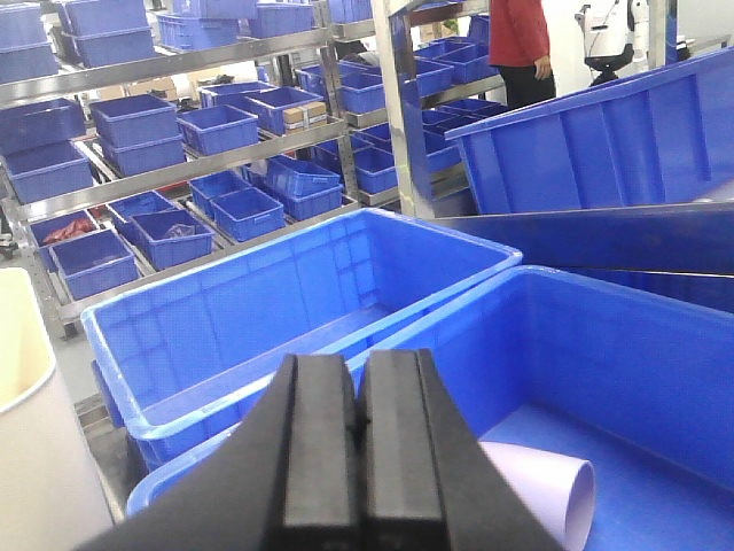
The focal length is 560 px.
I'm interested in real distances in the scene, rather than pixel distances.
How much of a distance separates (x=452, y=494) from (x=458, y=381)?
1.575ft

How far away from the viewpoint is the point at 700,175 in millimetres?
753

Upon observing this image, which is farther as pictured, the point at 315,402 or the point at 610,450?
the point at 610,450

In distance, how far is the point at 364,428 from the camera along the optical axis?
96 mm

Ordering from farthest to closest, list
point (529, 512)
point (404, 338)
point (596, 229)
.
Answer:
point (596, 229)
point (404, 338)
point (529, 512)

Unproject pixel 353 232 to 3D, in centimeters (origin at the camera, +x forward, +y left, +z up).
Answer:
(84.4, 0.1, 2.7)

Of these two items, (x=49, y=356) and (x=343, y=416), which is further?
(x=49, y=356)

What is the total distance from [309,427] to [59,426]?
0.39 meters

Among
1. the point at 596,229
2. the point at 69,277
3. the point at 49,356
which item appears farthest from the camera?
the point at 69,277

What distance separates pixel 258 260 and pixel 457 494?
0.71 meters

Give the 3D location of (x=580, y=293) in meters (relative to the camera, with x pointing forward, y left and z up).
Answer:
(0.527, -0.210, -0.040)

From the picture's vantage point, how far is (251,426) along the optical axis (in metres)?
0.09

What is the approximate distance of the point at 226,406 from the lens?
452mm

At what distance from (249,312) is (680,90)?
0.62 m

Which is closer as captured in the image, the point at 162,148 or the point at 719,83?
the point at 719,83

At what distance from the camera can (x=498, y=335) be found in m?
0.56

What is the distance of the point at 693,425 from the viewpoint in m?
0.48

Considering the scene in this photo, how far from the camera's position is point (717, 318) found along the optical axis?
43.8 centimetres

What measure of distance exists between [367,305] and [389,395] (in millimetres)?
782

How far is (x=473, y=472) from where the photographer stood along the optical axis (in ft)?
0.27

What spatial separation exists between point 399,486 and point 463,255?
2.031 ft

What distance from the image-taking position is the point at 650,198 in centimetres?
72.3

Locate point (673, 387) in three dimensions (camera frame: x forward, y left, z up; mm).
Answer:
(482, -270, -116)
